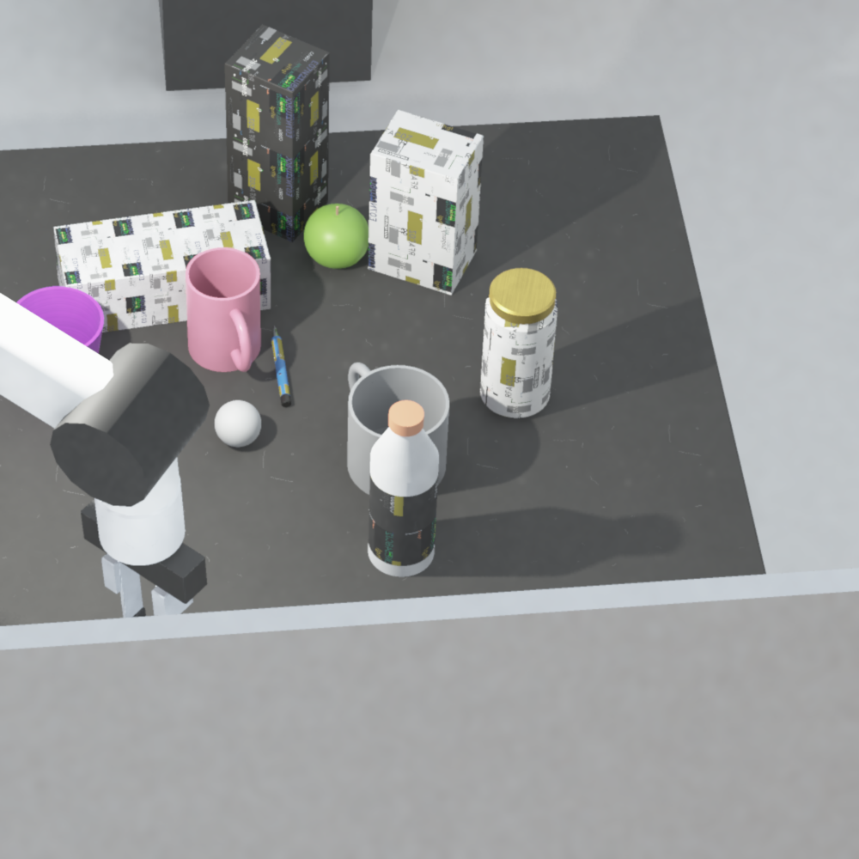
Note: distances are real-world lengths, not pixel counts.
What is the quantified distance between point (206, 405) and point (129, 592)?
0.236m

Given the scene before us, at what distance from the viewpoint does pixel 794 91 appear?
4.439 metres

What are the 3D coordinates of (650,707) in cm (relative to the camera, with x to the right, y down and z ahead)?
(15.8, 19.8, 223.0)

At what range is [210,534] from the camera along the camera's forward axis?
2.807 metres

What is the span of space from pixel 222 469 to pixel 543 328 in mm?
320

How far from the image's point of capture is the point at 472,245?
3033mm

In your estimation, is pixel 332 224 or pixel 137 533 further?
pixel 332 224

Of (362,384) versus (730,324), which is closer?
(362,384)

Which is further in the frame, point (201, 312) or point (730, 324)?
point (730, 324)

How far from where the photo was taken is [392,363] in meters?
2.952

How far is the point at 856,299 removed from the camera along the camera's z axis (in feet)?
13.684

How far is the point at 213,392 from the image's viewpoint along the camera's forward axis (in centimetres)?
292.1

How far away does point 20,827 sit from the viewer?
7.398 ft

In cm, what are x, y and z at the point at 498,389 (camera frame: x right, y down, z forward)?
(6.4, -3.7, 288.2)

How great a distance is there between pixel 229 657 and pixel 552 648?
0.224m

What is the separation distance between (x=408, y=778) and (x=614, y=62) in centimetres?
235.4

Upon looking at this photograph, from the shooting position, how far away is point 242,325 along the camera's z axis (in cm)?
286.5
